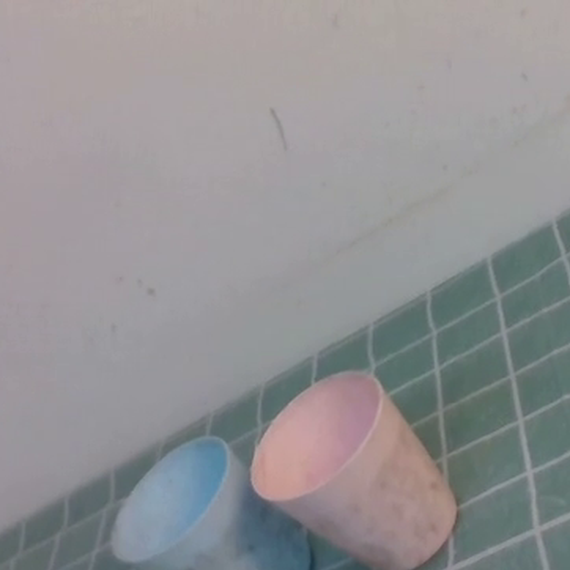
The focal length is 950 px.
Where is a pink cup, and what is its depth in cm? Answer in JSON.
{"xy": [355, 473], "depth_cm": 41.0}
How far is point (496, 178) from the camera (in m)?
0.573
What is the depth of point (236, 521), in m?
0.460
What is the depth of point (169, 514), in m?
0.495
